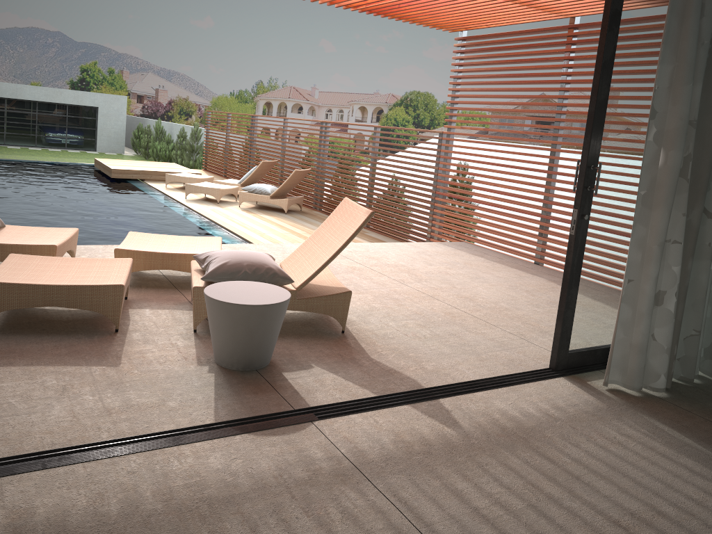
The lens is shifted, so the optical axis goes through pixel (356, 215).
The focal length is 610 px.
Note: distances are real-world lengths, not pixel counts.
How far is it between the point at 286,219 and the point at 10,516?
862cm

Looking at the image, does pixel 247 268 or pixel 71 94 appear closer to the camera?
pixel 247 268

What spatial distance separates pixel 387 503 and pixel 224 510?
0.58 meters

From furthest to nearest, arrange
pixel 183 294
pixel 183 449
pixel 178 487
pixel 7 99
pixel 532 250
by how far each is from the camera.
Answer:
pixel 7 99 → pixel 532 250 → pixel 183 294 → pixel 183 449 → pixel 178 487

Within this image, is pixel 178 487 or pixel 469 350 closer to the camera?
pixel 178 487

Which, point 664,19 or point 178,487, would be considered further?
point 664,19

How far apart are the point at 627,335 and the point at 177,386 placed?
8.12ft

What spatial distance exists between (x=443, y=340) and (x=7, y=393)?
256 centimetres

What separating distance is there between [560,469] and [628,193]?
191 cm

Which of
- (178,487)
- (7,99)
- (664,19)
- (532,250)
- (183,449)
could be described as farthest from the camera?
(7,99)

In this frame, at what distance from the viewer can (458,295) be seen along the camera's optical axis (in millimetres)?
5381

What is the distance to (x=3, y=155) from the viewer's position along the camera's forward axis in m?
22.9

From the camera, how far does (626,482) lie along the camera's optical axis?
2.53 metres

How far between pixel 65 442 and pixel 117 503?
0.52m

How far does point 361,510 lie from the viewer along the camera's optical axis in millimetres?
2164

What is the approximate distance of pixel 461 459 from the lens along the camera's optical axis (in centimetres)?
257

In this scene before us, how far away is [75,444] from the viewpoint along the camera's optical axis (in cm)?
243

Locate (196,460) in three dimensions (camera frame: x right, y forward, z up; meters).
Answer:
(-0.61, 2.36, -0.94)

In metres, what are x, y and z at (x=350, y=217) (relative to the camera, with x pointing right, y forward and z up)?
(-0.04, 4.29, -0.01)

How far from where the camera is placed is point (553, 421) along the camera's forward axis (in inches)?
119

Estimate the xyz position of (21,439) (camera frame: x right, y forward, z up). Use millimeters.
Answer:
(-1319, 2421, -884)

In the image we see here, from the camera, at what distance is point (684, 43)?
10.6ft

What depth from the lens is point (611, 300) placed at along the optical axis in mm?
3907
